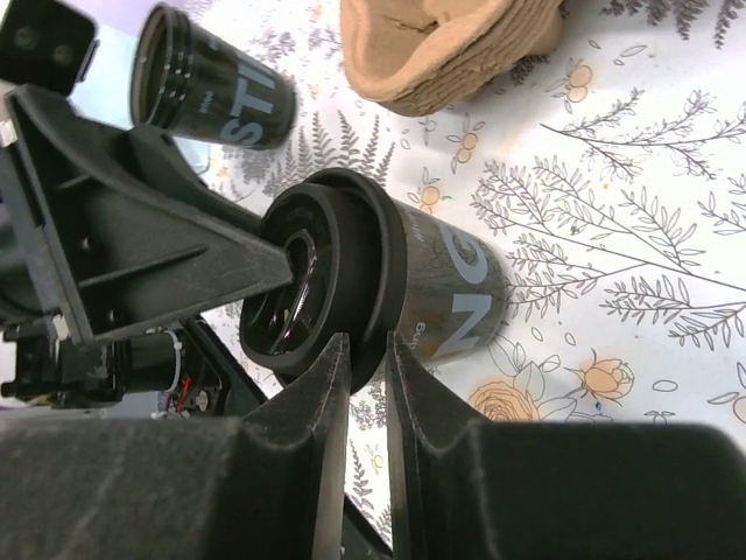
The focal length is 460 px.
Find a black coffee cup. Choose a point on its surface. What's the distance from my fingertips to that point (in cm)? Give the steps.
Where the fingertips would meet: at (369, 344), depth ≈ 14.9 cm
Black coffee cup: at (198, 88), depth ≈ 30.9 cm
Forward = object depth − fingertip depth = 30.9 − 14.9 = 16.0 cm
Right of the fingertips ≈ -11.8 cm
Down from the fingertips ≈ -15.3 cm
Total distance = √(forward² + right² + down²) = √(16.0² + (-11.8)² + (-15.3)²) = 25.1 cm
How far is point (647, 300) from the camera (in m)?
0.180
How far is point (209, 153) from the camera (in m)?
0.495
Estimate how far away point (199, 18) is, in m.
0.550
